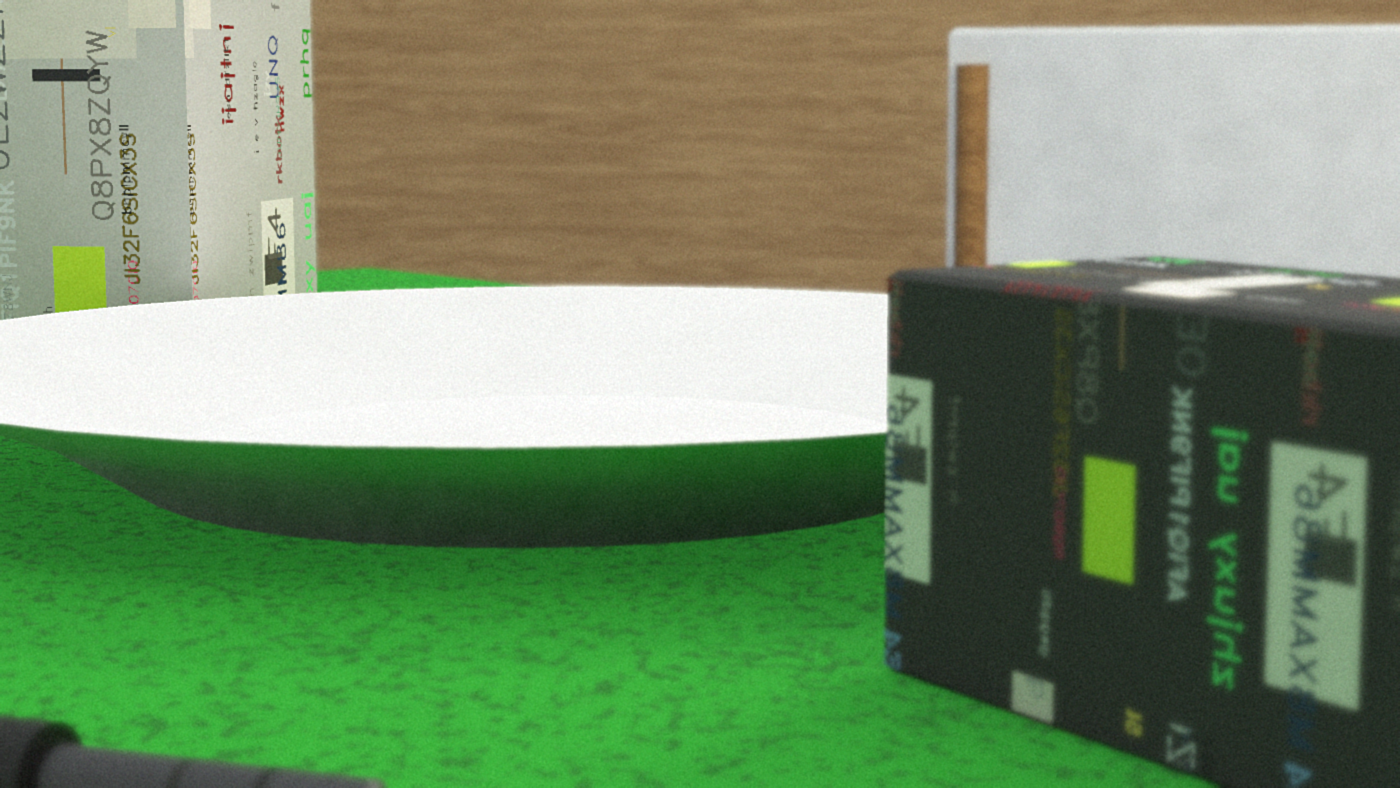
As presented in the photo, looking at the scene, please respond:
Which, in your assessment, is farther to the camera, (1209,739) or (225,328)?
(225,328)

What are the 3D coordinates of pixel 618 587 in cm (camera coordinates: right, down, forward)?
(-1.0, 2.3, 28.7)

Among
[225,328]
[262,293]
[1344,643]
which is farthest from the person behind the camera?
[262,293]

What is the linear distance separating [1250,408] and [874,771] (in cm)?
4.6

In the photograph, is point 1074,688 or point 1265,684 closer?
point 1265,684

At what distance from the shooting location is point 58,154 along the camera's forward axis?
1.480ft

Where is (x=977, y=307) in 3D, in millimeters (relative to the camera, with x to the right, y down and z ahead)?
(27, -8, 229)

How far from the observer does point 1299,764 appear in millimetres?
196

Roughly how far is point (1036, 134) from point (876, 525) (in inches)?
66.43

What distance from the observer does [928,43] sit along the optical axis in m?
3.834

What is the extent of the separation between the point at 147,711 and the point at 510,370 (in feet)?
0.694

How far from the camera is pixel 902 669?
0.243 m

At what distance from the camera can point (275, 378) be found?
1.380ft

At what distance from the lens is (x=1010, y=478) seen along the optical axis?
22.6cm

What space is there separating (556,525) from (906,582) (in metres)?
0.074

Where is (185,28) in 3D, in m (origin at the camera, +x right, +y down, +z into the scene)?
(-0.096, -0.068, 0.443)

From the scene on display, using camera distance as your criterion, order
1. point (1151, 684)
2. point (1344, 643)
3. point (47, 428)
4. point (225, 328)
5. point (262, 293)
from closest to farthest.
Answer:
point (1344, 643)
point (1151, 684)
point (47, 428)
point (225, 328)
point (262, 293)

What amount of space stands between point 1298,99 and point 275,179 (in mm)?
1562

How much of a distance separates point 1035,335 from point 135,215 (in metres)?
0.268

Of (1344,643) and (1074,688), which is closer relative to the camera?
(1344,643)

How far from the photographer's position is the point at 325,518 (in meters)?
0.308

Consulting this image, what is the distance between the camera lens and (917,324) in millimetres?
237

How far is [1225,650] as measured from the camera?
0.665ft
